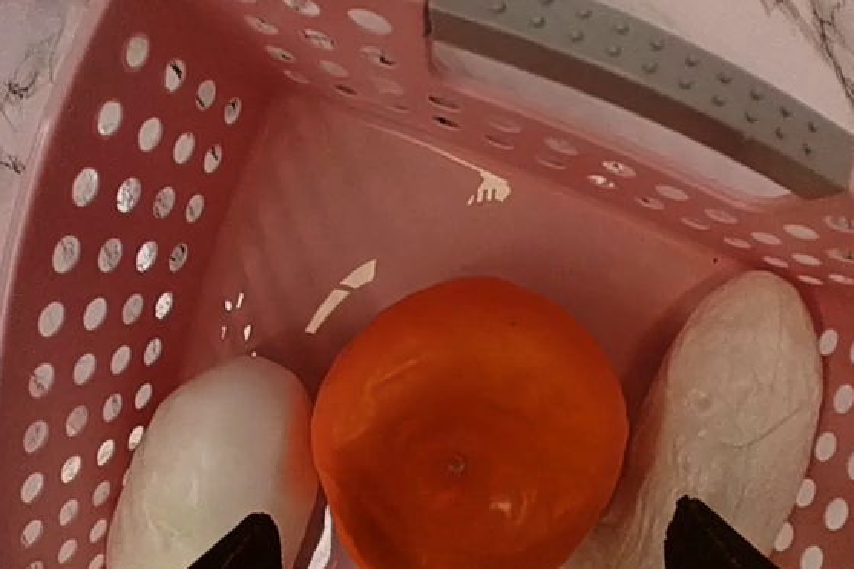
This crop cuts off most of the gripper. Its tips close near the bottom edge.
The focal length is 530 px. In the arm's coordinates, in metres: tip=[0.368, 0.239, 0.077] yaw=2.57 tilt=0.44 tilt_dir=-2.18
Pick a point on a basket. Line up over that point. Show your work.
Basket: at (264, 164)
Where the gripper would land: (468, 516)
Gap right in the picture ≈ -0.061 m
Gap up in the picture ≈ 0.086 m
Picture right, in the arm's axes = (cos(yaw), sin(yaw)) = (cos(2.57), sin(2.57)) = (-0.841, 0.541)
Picture up, in the arm's axes = (-sin(yaw), cos(yaw)) = (-0.541, -0.841)
Move = gap right × picture right + gap up × picture up = -0.061 × (-0.841, 0.541) + 0.086 × (-0.541, -0.841) = (0.005, -0.105) m
New position = tip + move = (0.368, 0.239) + (0.005, -0.105) = (0.373, 0.134) m
Distance to move = √(0.005² + (-0.105)²) = 0.105 m
Lined up to begin with (within 0.02 m)? 0.105 ≥ 0.02, so no
